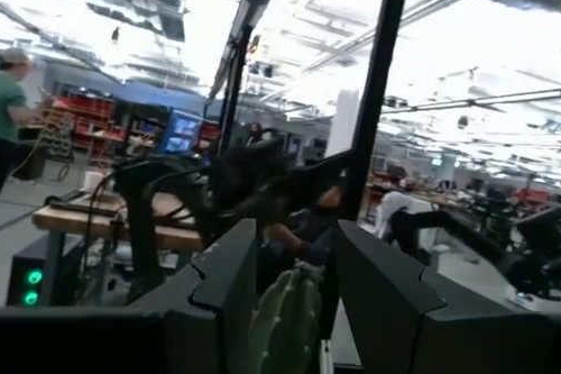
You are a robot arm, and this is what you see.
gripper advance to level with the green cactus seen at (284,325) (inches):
7.0
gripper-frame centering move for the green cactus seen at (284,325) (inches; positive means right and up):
0.2, -7.7
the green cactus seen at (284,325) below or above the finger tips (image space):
below
